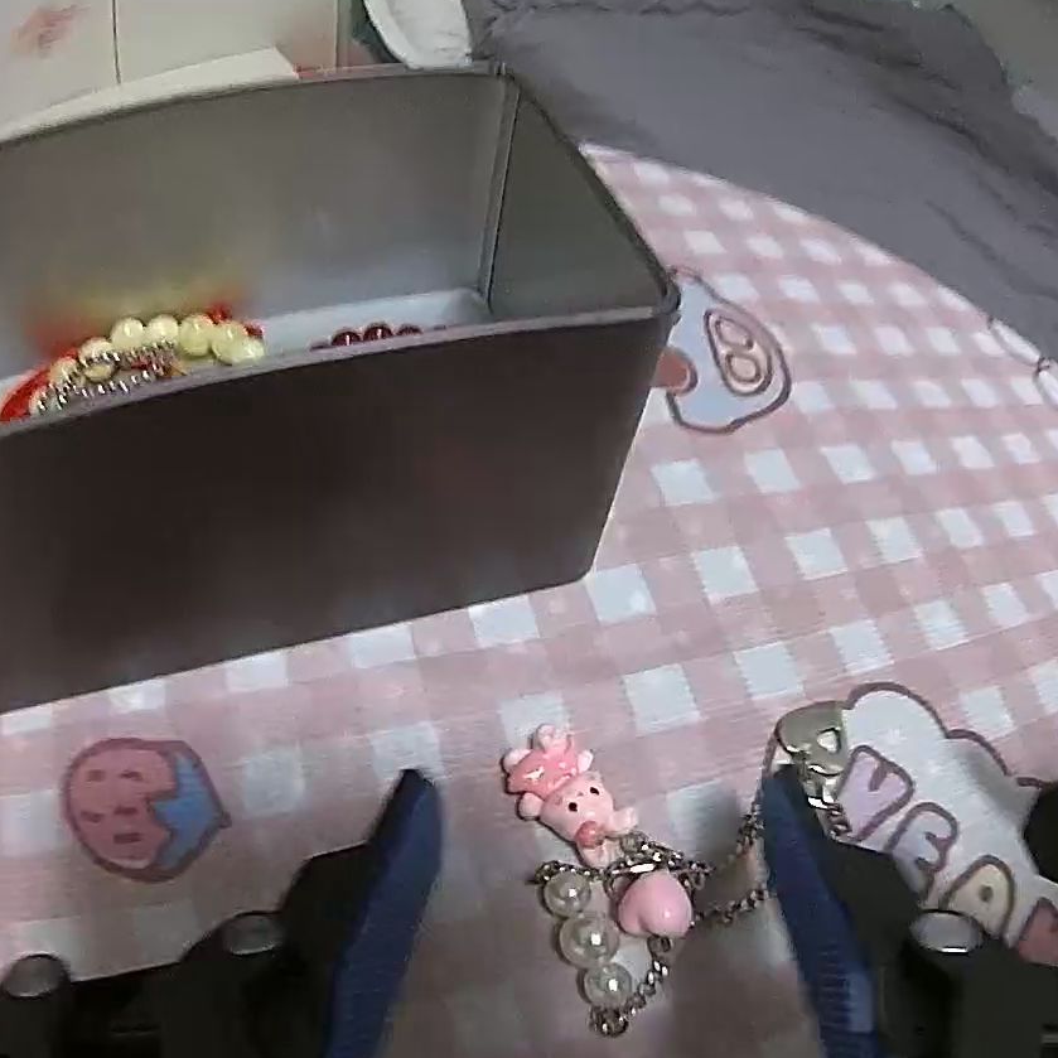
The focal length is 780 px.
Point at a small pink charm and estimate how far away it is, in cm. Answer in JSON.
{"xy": [556, 781], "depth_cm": 13.0}
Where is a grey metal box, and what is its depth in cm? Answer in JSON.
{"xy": [304, 496], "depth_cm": 10.3}
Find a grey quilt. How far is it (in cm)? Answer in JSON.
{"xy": [871, 115], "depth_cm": 85.0}
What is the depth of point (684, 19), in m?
0.890
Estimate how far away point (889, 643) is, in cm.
16.2
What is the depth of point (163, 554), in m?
0.100
